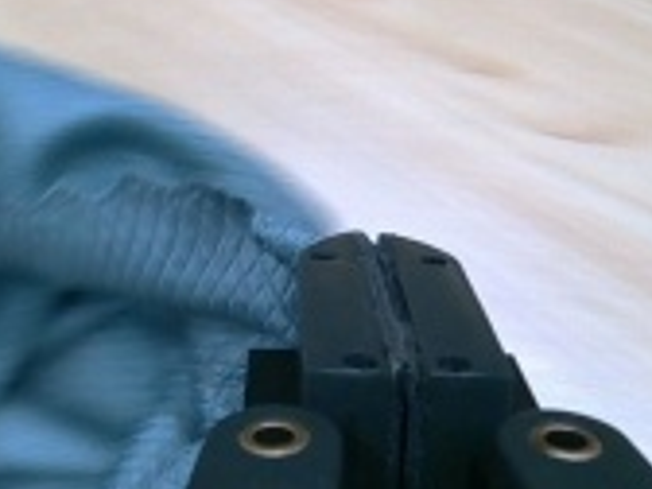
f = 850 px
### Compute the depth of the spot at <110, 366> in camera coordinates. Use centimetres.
17.1 centimetres

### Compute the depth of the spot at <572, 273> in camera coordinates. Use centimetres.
18.6 centimetres

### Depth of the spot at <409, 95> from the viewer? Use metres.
0.217 metres

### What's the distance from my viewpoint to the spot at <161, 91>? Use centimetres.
22.0 centimetres

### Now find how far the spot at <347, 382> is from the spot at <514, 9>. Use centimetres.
18.0 centimetres

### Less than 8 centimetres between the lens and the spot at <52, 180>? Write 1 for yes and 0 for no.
0

